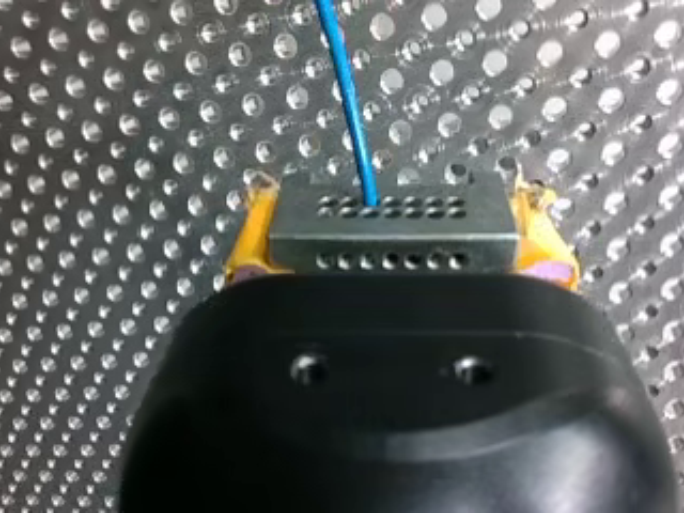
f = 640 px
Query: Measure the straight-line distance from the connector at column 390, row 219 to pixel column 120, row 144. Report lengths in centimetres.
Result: 21.1
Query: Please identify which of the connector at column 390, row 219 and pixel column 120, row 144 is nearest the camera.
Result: connector at column 390, row 219
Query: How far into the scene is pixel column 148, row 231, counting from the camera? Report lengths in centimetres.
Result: 31.6
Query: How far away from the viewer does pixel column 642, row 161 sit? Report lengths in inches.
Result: 9.5
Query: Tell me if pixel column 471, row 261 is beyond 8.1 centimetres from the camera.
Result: yes
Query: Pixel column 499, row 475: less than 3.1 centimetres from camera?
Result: no
